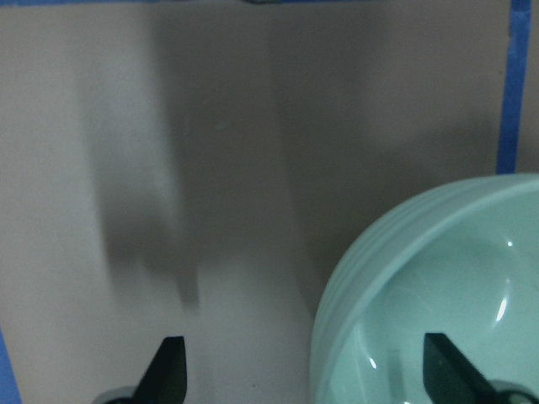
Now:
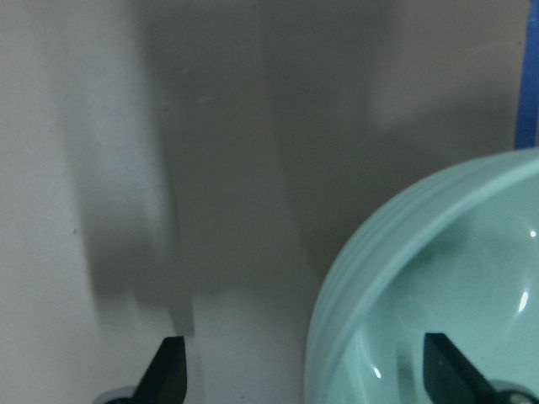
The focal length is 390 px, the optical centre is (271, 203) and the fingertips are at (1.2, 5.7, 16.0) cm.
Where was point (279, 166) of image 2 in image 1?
[285, 178]
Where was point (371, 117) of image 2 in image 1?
[369, 138]
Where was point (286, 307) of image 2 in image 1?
[291, 303]
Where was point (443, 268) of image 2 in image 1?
[433, 271]
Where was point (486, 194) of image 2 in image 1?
[474, 210]
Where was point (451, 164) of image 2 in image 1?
[444, 183]
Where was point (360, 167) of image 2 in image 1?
[358, 182]
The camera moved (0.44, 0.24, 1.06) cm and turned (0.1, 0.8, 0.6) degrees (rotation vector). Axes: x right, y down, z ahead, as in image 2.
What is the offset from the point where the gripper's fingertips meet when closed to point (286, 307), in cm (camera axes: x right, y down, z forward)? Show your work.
In image 1: (291, 303)
Lens distortion: small, but the parallax is too slight for a reliable depth
Depth by eye ≈ 16.3 cm
Right of the camera = (x − centre x) × depth / focal length = (286 − 271) × 16.3 / 390 = 0.6 cm
Down from the camera = (y − centre y) × depth / focal length = (307 − 203) × 16.3 / 390 = 4.3 cm
Offset = (right, down, depth) − fingertips = (0.6, 4.3, 16.3) − (1.2, 5.7, 16.0) = (-0.6, -1.4, 0.3) cm
Between the fingers? maybe
